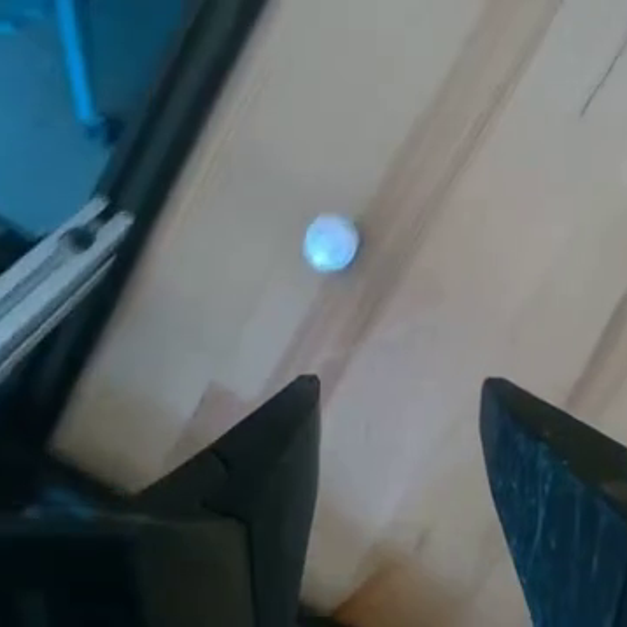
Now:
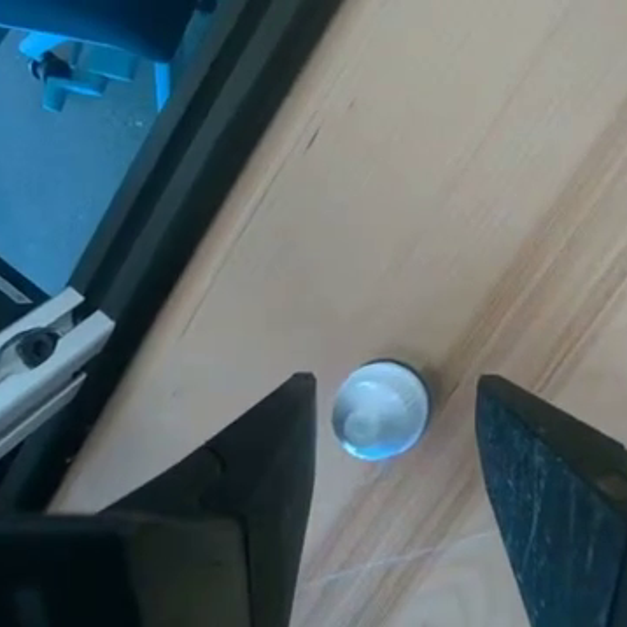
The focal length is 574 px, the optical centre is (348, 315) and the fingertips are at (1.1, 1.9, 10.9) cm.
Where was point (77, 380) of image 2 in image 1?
[111, 259]
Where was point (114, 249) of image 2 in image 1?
[127, 166]
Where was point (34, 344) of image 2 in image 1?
[74, 238]
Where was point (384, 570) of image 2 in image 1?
[329, 363]
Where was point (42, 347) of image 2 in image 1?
[81, 240]
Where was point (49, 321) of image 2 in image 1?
[85, 222]
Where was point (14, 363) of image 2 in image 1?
[66, 251]
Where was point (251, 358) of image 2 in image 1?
[237, 230]
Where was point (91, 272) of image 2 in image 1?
[111, 183]
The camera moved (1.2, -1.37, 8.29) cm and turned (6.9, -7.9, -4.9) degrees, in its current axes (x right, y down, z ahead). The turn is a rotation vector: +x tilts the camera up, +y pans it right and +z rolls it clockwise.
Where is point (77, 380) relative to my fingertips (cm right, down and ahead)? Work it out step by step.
Same point in image 1: (111, 259)
Lens distortion: small
With the camera's turn undone = (111, 259) rotated by (-6.9, 7.9, 4.9) degrees = (203, 314)
Disparity in x = 203 − 77 = 126 px
Pixels from centre = 203 − 348 = -145 px
Depth = (focal length × move right − pixels from centre × move ahead) ÷ disparity = (574 × 1.2 − (-145) × 8.29) ÷ 126 = (688.8 − (-1202.05)) ÷ 126 = 1890.85 ÷ 126 = 15.0 cm
Right of the camera = (x − centre x) × depth ÷ focal length = (77 − 348) × 15.0 ÷ 574 = -7.1 cm
Down from the camera = (y − centre y) × depth ÷ focal length = (380 − 315) × 15.0 ÷ 574 = 1.7 cm
Offset = (right, down, depth) − fingertips = (-7.1, 1.7, 15.0) − (1.1, 1.9, 10.9) = (-8.2, -0.2, 4.1) cm
Between the fingers? no
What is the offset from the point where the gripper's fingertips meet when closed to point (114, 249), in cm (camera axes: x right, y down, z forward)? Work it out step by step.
Same point in image 1: (127, 166)
Lens distortion: small
With the camera's turn undone = (127, 166) rotated by (-6.9, 7.9, 4.9) degrees = (228, 229)
Disparity in x = 228 − 114 = 114 px
Pixels from centre = 228 − 348 = -120 px
Depth = (focal length × move right − pixels from centre × move ahead) ÷ disparity = (574 × 1.2 − (-120) × 8.29) ÷ 114 = (688.8 − (-994.8)) ÷ 114 = 1683.6 ÷ 114 = 14.8 cm
Right of the camera = (x − centre x) × depth ÷ focal length = (114 − 348) × 14.8 ÷ 574 = -6.0 cm
Down from the camera = (y − centre y) × depth ÷ focal length = (249 − 315) × 14.8 ÷ 574 = -1.7 cm
Offset = (right, down, depth) − fingertips = (-6.0, -1.7, 14.8) − (1.1, 1.9, 10.9) = (-7.1, -3.6, 3.9) cm
Between the fingers? no
